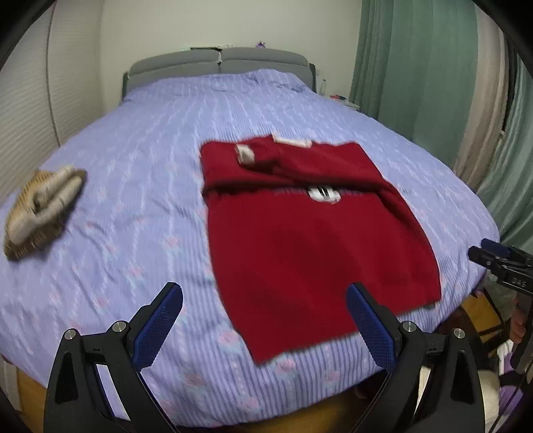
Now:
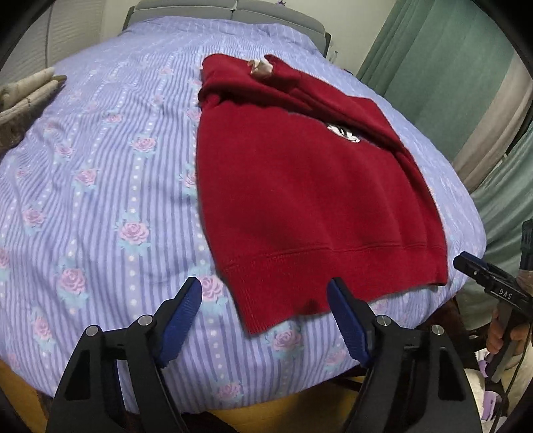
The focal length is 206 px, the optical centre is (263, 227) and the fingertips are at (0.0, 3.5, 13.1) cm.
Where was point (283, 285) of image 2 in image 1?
[276, 330]
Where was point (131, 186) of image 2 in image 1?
[169, 277]
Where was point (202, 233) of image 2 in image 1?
[220, 303]
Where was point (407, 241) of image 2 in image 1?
[388, 281]
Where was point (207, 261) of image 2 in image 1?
[226, 320]
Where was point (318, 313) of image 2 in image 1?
[307, 346]
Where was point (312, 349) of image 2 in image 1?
[307, 372]
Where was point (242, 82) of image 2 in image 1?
[233, 176]
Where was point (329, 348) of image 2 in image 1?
[321, 371]
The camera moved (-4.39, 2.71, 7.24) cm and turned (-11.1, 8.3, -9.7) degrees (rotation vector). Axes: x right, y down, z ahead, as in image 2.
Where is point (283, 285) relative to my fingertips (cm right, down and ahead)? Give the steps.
Same point in image 1: (276, 330)
Lens distortion: small
Without the rotation = (276, 330) rotated by (11.1, -8.3, 9.7) degrees = (233, 283)
Parallax in x = 233 − 283 = -50 px
Pixels from centre = 233 − 263 = -30 px
Depth = (focal length × move right − pixels from centre × move ahead) / parallax = (206 × (-4.39) − (-30) × 7.24) / (-50) = (-904.34 − (-217.2)) / (-50) = -687.14 / (-50) = 13.7 cm
Right of the camera = (x − centre x) × depth / focal length = (283 − 263) × 13.7 / 206 = 1.3 cm
Down from the camera = (y − centre y) × depth / focal length = (285 − 227) × 13.7 / 206 = 3.9 cm
From the fingertips = (right, down, depth) − fingertips = (1.3, 3.9, 13.7) − (0.0, 3.5, 13.1) = (1.3, 0.4, 0.6) cm
Between the fingers? yes
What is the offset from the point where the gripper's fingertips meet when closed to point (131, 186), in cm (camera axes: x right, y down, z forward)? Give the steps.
Same point in image 1: (169, 277)
Lens distortion: too large to triangulate
Depth ≈ 13.6 cm
Right of the camera ≈ -10.5 cm
Down from the camera ≈ -3.3 cm
From the fingertips = (right, down, depth) − fingertips = (-10.5, -3.3, 13.6) − (0.0, 3.5, 13.1) = (-10.5, -6.8, 0.5) cm
Between the fingers? no
